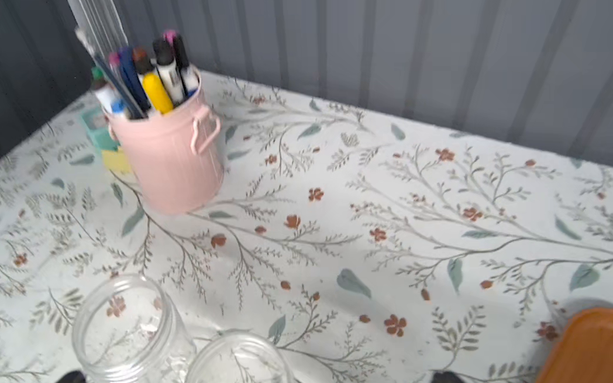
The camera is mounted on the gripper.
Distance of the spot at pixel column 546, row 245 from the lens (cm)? 36.8 cm
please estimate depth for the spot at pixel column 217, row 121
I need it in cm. 37.6 cm
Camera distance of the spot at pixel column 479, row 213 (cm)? 39.2 cm
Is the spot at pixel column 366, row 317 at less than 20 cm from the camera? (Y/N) N
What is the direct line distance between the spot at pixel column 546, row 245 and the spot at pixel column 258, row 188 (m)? 0.268 m
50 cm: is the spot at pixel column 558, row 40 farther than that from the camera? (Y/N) N
